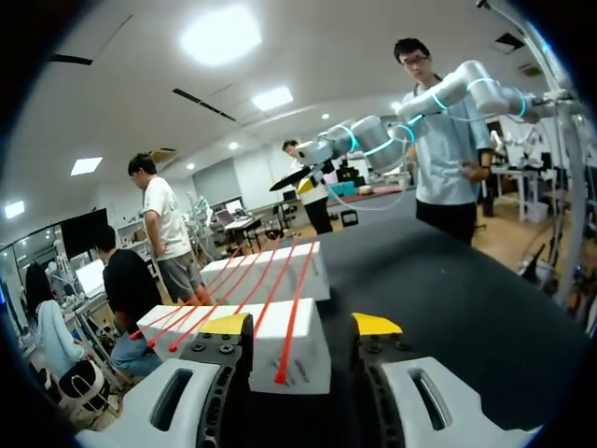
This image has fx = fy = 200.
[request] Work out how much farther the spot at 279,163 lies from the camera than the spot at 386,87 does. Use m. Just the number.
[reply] 2.22
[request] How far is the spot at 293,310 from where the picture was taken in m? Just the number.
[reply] 0.19
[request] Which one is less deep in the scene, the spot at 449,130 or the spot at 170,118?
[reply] spot at 449,130
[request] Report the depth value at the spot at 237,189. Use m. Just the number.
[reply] 5.47
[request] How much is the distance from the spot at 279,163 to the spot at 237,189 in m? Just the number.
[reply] 1.46
